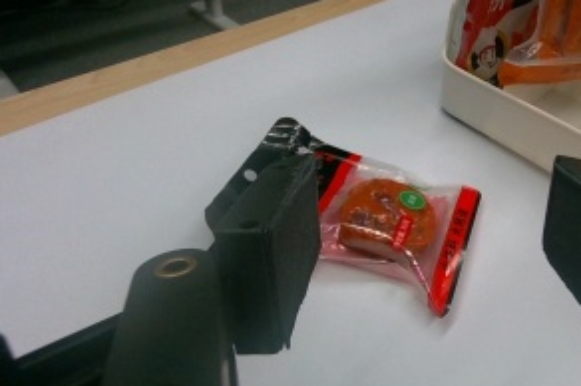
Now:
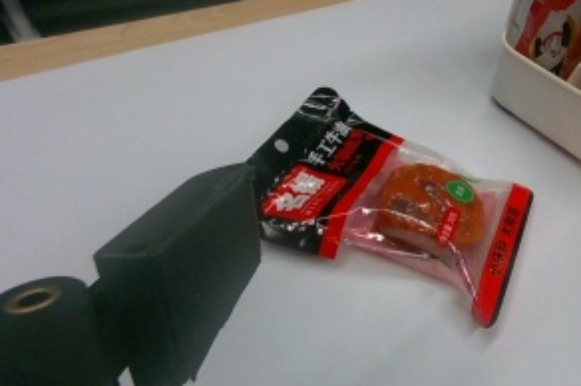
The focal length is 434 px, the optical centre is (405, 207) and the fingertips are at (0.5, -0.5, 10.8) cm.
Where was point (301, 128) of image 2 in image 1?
[267, 156]
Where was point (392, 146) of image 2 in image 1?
[351, 164]
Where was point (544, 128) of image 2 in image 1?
[490, 132]
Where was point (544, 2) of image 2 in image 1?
[473, 22]
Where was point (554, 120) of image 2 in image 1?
[496, 124]
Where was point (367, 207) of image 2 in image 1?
[329, 223]
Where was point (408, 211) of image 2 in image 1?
[366, 223]
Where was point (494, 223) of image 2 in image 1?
[445, 225]
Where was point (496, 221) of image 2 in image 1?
[447, 223]
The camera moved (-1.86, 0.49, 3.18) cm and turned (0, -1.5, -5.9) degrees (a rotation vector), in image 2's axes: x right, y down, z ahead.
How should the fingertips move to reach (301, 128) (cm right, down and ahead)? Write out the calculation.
Same point in image 1: (267, 156)
Lens distortion: small
With the camera's turn undone = (267, 156) rotated by (0, 1.5, 5.9) degrees = (285, 143)
Disparity in x = 285 - 301 = -16 px
Pixels from centre = 285 - 405 = -120 px
Depth = (focal length * move right - pixels from centre * move ahead) / disparity = (434 * (-1.86) - (-120) * 3.18) / (-16) = (-807.24 - (-381.6)) / (-16) = -425.64 / (-16) = 26.6 cm
Right of the camera = (x - centre x) * depth / focal length = (301 - 405) * 26.6 / 434 = -6.4 cm
Down from the camera = (y - centre y) * depth / focal length = (128 - 207) * 26.6 / 434 = -4.8 cm
Offset = (right, down, depth) - fingertips = (-6.4, -4.8, 26.6) - (0.5, -0.5, 10.8) = (-6.9, -4.3, 15.8) cm
If I closed now, would that point be between the fingertips? no
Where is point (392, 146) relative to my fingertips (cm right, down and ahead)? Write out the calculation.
Same point in image 1: (351, 164)
Lens distortion: small
With the camera's turn undone = (351, 164) rotated by (0, 1.5, 5.9) degrees = (367, 159)
Disparity in x = 367 - 392 = -25 px
Pixels from centre = 367 - 405 = -38 px
Depth = (focal length * move right - pixels from centre * move ahead) / disparity = (434 * (-1.86) - (-38) * 3.18) / (-25) = (-807.24 - (-120.84)) / (-25) = -686.4 / (-25) = 27.5 cm
Right of the camera = (x - centre x) * depth / focal length = (392 - 405) * 27.5 / 434 = -0.8 cm
Down from the camera = (y - centre y) * depth / focal length = (146 - 207) * 27.5 / 434 = -3.9 cm
Offset = (right, down, depth) - fingertips = (-0.8, -3.9, 27.5) - (0.5, -0.5, 10.8) = (-1.3, -3.4, 16.7) cm
If I closed now, would that point be between the fingertips? no
